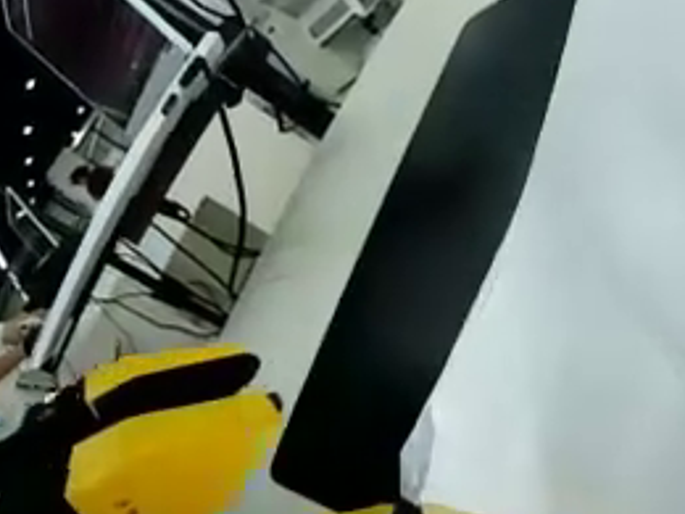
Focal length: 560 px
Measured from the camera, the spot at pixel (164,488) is 3.8 in away.
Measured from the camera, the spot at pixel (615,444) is 4.4 in away.
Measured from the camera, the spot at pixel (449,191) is 9.8 in away.
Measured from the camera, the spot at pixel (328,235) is 13.8 in away.
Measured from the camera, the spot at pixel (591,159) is 6.8 in away.
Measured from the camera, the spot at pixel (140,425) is 4.2 in away.
